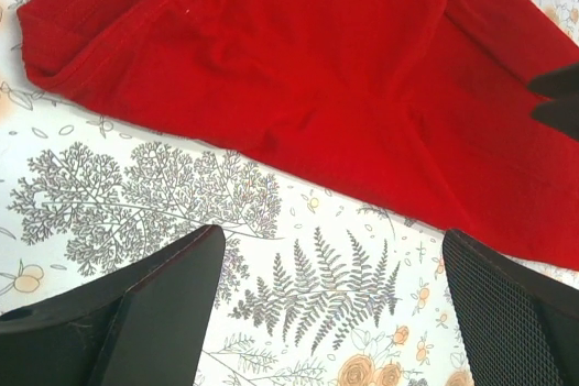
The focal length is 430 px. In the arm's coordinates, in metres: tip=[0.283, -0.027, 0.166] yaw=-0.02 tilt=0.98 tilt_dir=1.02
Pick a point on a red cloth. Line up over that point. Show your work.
Red cloth: pixel (360, 53)
Spot straight below the gripper: (188, 197)
Error right in the picture ~ 0.125 m
Error up in the picture ~ 0.102 m
Picture right, in the arm's axes = (cos(yaw), sin(yaw)) = (cos(-0.02), sin(-0.02)) = (1.000, -0.020)
Picture up, in the arm's axes = (-sin(yaw), cos(yaw)) = (0.020, 1.000)
Move = error right * picture right + error up * picture up = 0.125 * (1.000, -0.020) + 0.102 * (0.020, 1.000) = (0.127, 0.099) m
Target = tip + move = (0.283, -0.027) + (0.127, 0.099) = (0.410, 0.072) m
Length of the move = sqrt(0.127**2 + 0.099**2) = 0.161 m
Lined up before the move (within 0.02 m)? 0.161 >= 0.02, so no
